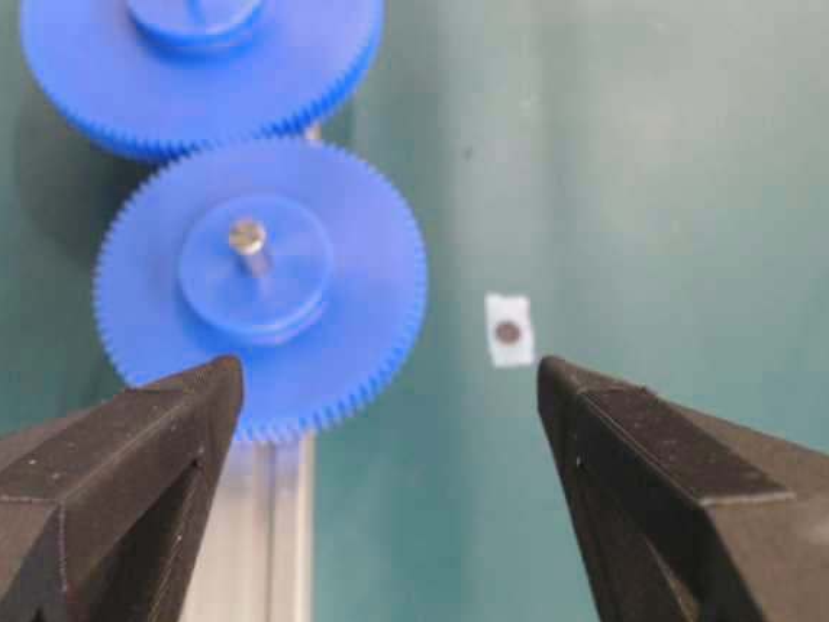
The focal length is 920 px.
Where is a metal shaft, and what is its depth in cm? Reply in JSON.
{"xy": [247, 237], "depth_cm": 31.6}
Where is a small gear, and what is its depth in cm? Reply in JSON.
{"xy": [261, 284], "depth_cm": 32.9}
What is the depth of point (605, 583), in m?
0.134
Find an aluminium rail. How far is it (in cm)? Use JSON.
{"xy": [257, 567], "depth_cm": 34.5}
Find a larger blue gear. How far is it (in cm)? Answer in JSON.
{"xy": [199, 65], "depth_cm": 38.0}
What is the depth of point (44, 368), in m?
0.383
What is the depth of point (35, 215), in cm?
41.3
